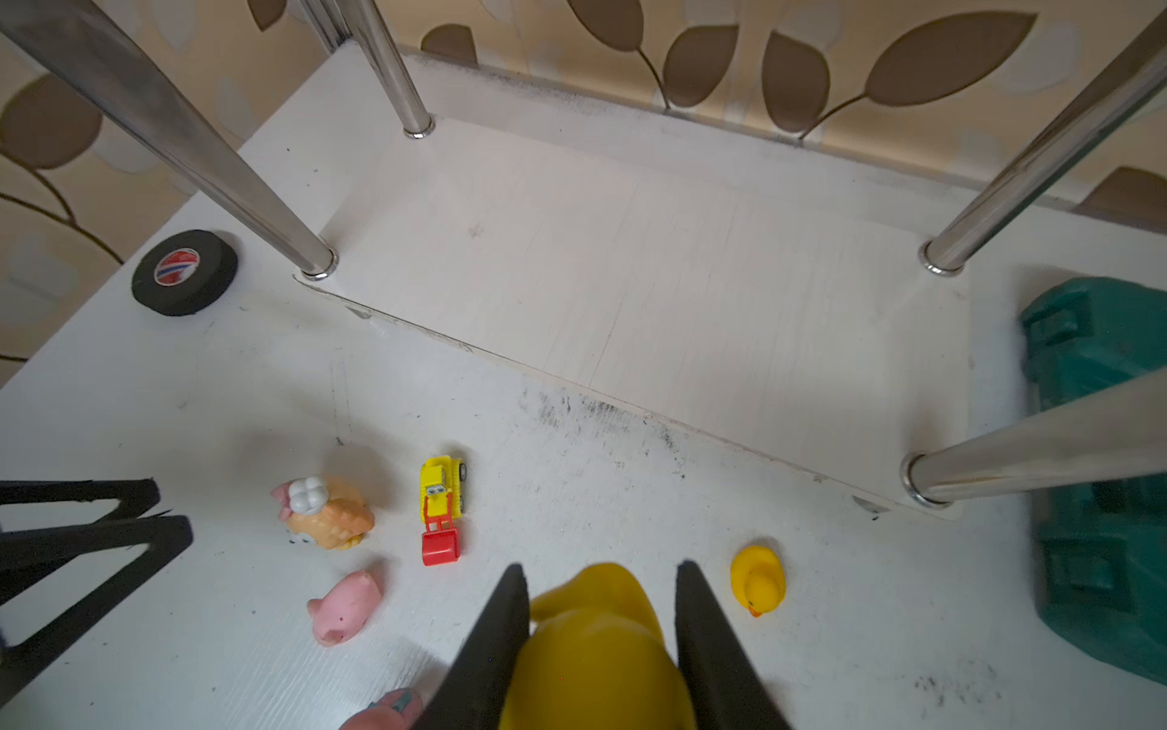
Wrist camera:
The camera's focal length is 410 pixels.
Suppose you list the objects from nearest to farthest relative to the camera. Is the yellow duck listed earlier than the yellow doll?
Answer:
No.
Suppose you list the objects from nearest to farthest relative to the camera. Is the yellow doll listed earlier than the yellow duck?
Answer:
Yes.
